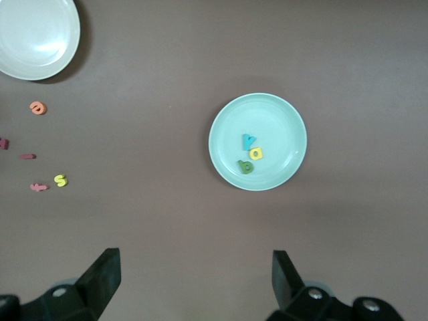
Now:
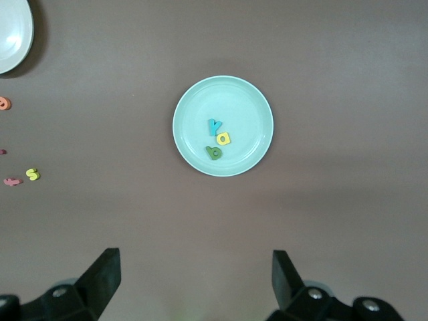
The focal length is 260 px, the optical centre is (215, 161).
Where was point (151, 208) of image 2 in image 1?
[178, 220]
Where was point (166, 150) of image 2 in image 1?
[199, 162]
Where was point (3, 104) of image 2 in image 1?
[38, 109]
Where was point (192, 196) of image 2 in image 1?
[220, 208]
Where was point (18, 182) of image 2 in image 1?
[45, 187]
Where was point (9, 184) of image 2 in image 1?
[36, 189]
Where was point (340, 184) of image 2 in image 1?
[364, 203]
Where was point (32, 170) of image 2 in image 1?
[61, 176]
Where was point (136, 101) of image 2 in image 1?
[172, 113]
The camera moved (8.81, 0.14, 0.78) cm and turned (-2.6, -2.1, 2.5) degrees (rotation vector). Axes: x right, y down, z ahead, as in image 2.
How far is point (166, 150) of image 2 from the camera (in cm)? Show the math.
Same point in image 1: (199, 162)
Lens distortion: small
Corrected for the turn = (199, 162) rotated by (2.6, 2.1, -2.5) degrees = (208, 151)
Disparity in x = 208 - 166 = 42 px
Pixels from centre = 208 - 215 = -7 px
Depth = (focal length * move right - pixels from centre * move ahead) / disparity = (260 * 8.81 - (-7) * 0.78) / 42 = (2290.6 - (-5.46)) / 42 = 2296.06 / 42 = 54.7 cm
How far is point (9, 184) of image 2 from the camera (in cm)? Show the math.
Same point in image 1: (36, 189)
Lens distortion: small
Corrected for the turn = (36, 189) rotated by (2.6, 2.1, -2.5) degrees = (52, 184)
Disparity in x = 52 - 9 = 43 px
Pixels from centre = 52 - 215 = -163 px
Depth = (focal length * move right - pixels from centre * move ahead) / disparity = (260 * 8.81 - (-163) * 0.78) / 43 = (2290.6 - (-127.14)) / 43 = 2417.74 / 43 = 56.2 cm
